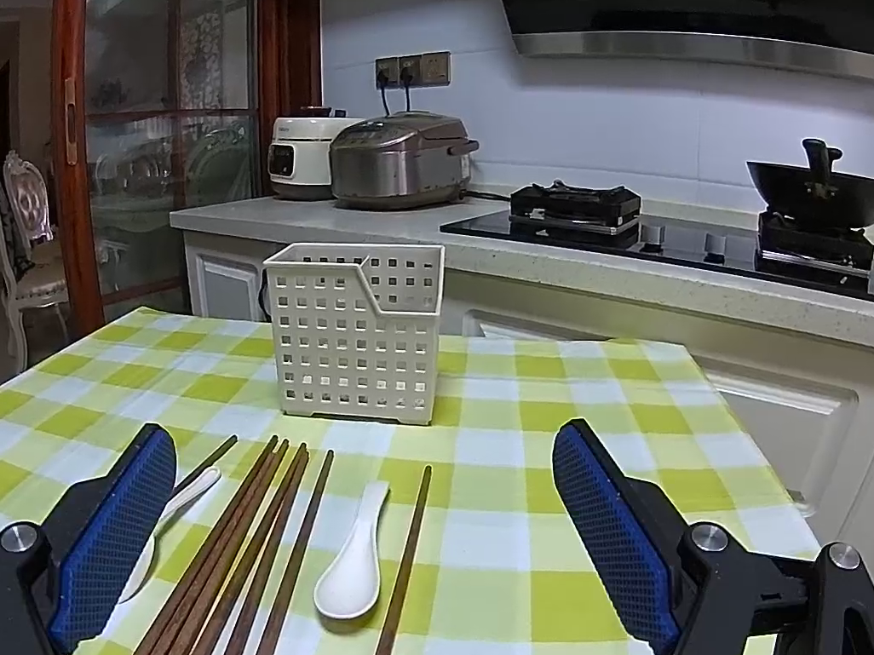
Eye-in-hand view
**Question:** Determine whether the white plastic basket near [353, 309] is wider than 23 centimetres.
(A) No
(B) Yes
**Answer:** A

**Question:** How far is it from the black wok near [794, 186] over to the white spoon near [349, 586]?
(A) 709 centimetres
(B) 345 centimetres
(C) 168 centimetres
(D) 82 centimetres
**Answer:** D

